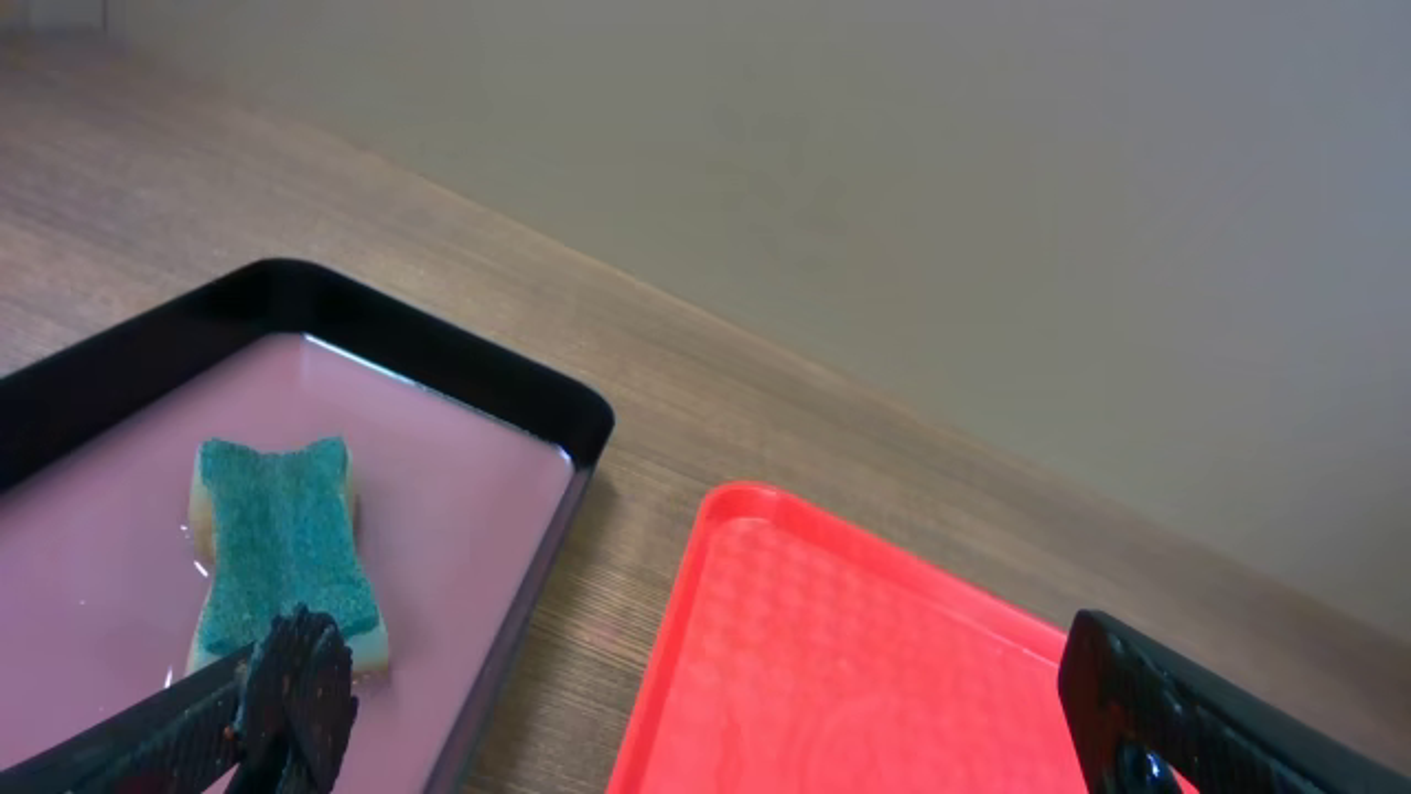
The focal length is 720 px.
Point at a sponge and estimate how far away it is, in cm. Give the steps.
Location: (272, 497)
Opposite edges: (197, 555), (356, 555)
Span in the image = 356 - 197 = 159 px
Physical span ~ 5.7 cm
Depth = focal length * physical span / span in the image = 720 * 5.7 / 159 = 25.8 cm
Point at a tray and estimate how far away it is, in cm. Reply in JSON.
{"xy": [281, 360], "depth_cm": 34.2}
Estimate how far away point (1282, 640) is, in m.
0.576
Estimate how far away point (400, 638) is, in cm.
25.5
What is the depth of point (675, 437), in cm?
44.0
